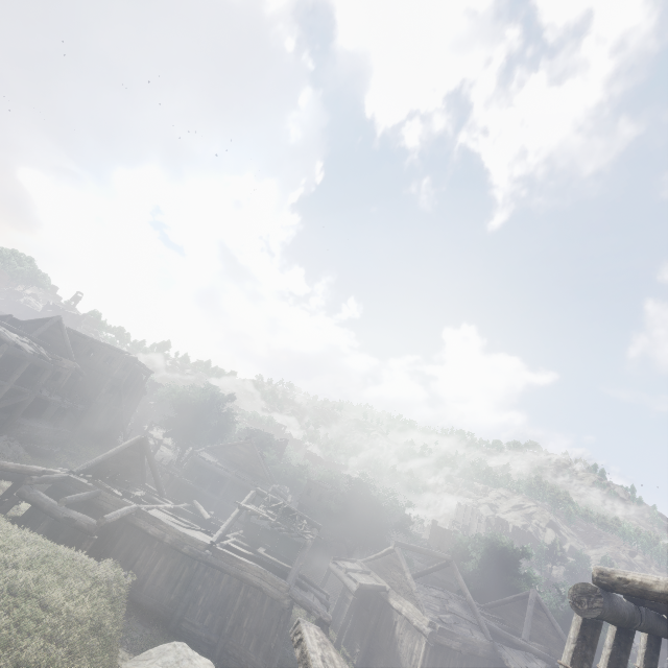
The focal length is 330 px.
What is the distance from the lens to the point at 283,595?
53.7ft

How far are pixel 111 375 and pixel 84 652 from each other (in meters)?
33.6

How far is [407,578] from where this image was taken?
22.0 m

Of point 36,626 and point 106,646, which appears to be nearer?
point 36,626

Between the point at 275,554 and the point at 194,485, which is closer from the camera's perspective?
the point at 275,554

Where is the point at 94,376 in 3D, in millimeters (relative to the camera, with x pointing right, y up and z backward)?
(-25864, -4564, -36062)

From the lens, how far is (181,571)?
16.8 meters

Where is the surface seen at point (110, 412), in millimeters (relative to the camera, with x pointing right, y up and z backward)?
(-27734, -9762, -41375)

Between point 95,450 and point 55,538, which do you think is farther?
point 95,450

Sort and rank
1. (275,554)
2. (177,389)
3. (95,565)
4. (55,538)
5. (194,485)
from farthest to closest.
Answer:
1. (177,389)
2. (194,485)
3. (275,554)
4. (55,538)
5. (95,565)

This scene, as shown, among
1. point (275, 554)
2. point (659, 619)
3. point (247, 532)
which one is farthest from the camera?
point (247, 532)

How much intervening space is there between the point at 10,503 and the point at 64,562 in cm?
959

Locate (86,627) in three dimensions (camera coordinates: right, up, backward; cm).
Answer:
(-614, -728, -827)

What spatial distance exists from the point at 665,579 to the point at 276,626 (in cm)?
1618

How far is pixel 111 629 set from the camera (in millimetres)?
9570

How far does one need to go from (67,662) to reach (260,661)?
36.1 ft

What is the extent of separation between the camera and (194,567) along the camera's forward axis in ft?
55.5

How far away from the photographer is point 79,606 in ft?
28.1

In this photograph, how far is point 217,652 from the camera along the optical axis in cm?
1526

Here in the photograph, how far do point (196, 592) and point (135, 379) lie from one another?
30734mm

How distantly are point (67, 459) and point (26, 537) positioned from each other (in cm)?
2338

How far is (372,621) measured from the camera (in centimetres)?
2233

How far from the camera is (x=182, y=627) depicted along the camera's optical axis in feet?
51.4
